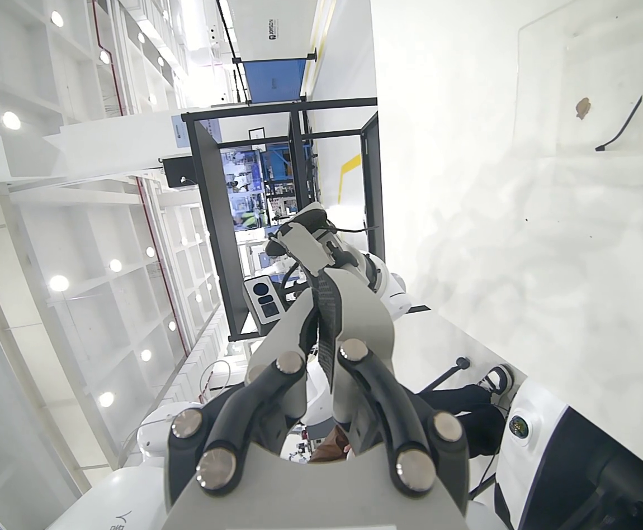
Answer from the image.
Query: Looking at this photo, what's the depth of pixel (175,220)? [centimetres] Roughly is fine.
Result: Roughly 485 centimetres from the viewpoint.
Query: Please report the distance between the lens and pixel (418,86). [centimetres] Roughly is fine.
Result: Approximately 40 centimetres.
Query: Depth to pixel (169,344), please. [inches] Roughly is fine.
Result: Looks like 179 inches.
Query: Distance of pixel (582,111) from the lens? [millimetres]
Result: I'd say 182 millimetres.
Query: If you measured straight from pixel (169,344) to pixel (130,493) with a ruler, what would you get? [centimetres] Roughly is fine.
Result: It's about 500 centimetres.
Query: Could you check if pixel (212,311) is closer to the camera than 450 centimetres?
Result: nope
